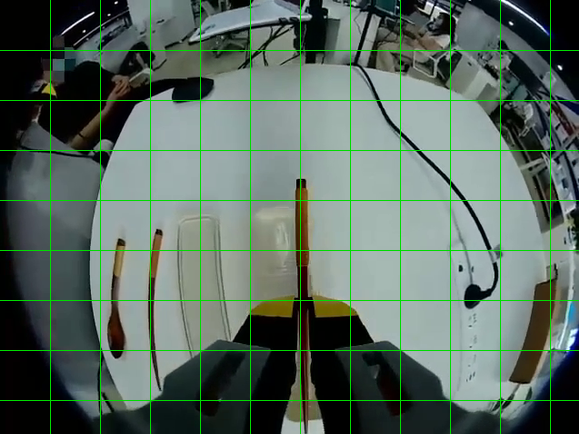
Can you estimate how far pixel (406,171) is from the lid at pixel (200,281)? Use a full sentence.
The lid at pixel (200,281) and pixel (406,171) are 306 millimeters apart.
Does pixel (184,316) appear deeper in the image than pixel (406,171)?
no
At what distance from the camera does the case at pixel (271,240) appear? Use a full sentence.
The range from the camera to the case at pixel (271,240) is 201 millimeters.
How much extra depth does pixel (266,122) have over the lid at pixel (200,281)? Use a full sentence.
Along the viewing axis, pixel (266,122) lies beyond the lid at pixel (200,281) by 78 millimeters.
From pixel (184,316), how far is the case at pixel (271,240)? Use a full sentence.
The Euclidean distance from pixel (184,316) to the case at pixel (271,240) measures 137 millimeters.
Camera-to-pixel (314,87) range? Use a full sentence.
The camera sees pixel (314,87) at a depth of 301 millimeters.
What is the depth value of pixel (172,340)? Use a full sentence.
Along the camera's viewing axis, pixel (172,340) is 161 millimeters out.
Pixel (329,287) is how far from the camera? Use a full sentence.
Seen from the camera, pixel (329,287) lies at a depth of 187 millimeters.
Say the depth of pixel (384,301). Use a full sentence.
Pixel (384,301) is at a depth of 179 millimeters.
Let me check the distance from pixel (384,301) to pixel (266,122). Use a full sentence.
The real-world distance between pixel (384,301) and pixel (266,122) is approximately 290 millimeters.
